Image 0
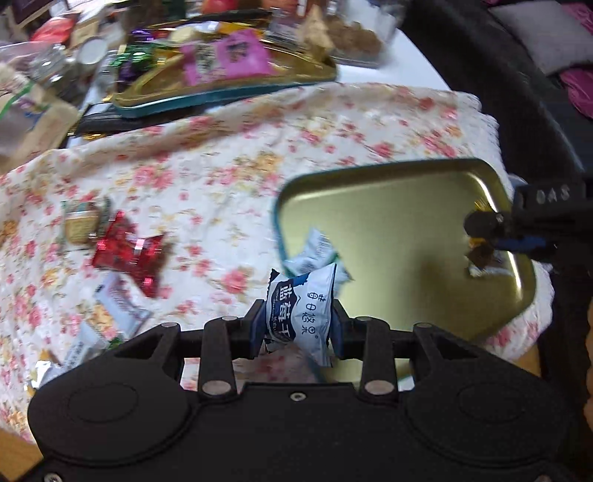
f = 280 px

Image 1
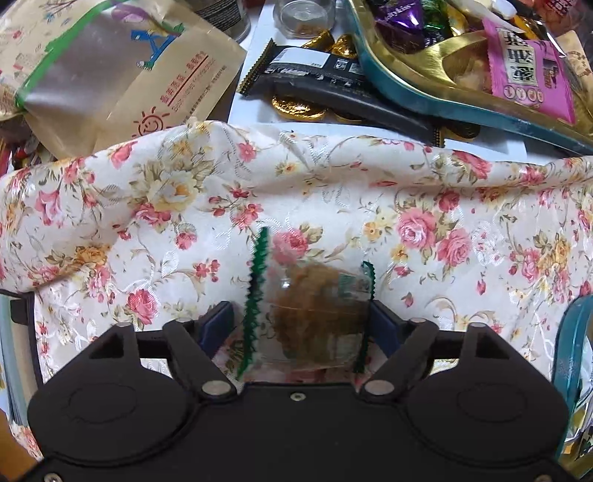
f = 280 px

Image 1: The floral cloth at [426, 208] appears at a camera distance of 168 mm.
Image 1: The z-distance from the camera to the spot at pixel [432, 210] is 168 mm.
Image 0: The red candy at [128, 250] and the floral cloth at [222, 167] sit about 137 mm from each other.
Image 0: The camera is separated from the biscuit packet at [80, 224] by 226 mm.
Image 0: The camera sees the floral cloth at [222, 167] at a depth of 290 mm.
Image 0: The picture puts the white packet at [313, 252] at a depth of 234 mm.
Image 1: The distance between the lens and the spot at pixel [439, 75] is 119 mm.
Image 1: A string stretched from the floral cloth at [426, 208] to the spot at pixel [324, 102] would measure 96 mm.
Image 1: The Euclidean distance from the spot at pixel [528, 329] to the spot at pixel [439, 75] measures 187 mm.
